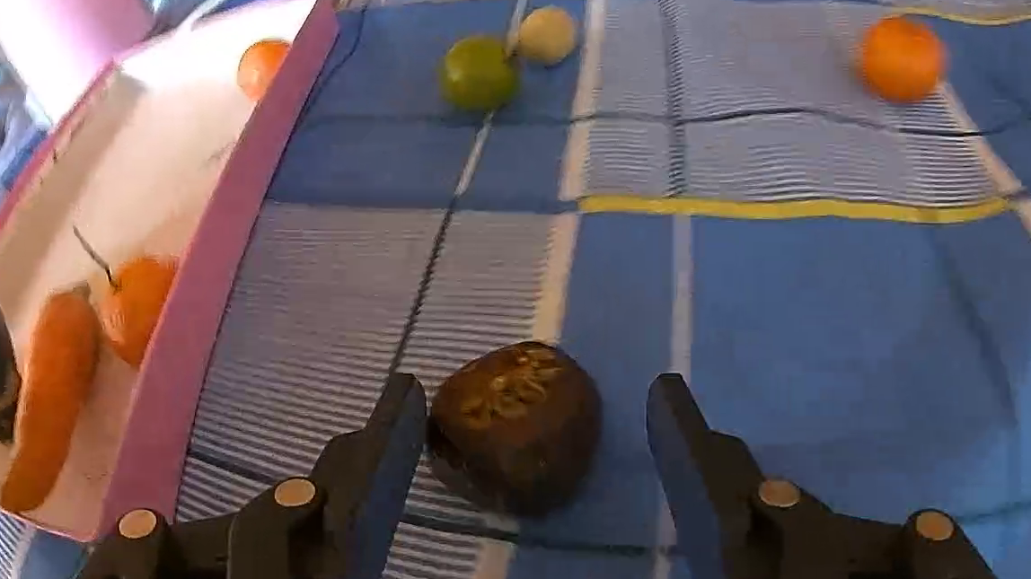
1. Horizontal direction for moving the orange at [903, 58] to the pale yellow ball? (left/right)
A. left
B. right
A
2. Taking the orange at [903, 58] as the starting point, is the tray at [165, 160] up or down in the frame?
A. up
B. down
B
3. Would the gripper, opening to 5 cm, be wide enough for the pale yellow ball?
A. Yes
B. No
A
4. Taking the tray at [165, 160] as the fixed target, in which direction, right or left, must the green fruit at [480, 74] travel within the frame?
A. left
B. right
A
